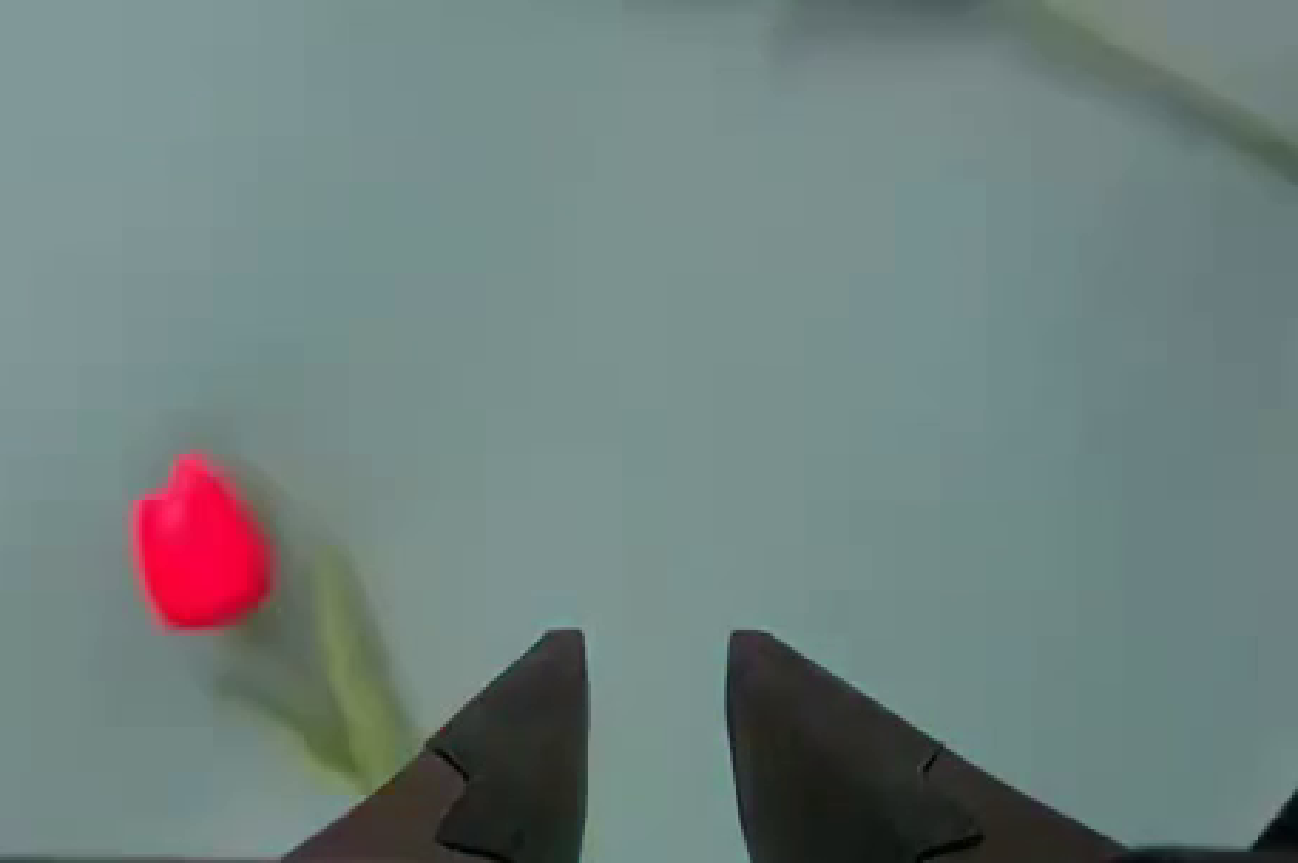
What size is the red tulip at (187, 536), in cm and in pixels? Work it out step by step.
Physical size: about 4.1 cm
Edges: (158, 492), (242, 617)
Apparent size = sqrt((242 - 158)^2 + (617 - 492)^2) = 151 px
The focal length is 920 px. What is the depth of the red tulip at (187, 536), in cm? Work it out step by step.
Depth = focal length * physical size / apparent size = 920 * 4.1 / 151 = 25.0 cm
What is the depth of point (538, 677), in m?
0.09
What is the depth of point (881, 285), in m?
0.31
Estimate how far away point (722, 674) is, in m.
0.33
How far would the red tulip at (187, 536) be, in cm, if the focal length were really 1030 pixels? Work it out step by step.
Depth = focal length * physical size / apparent size = 1030 * 4.1 / 151 = 28.0 cm
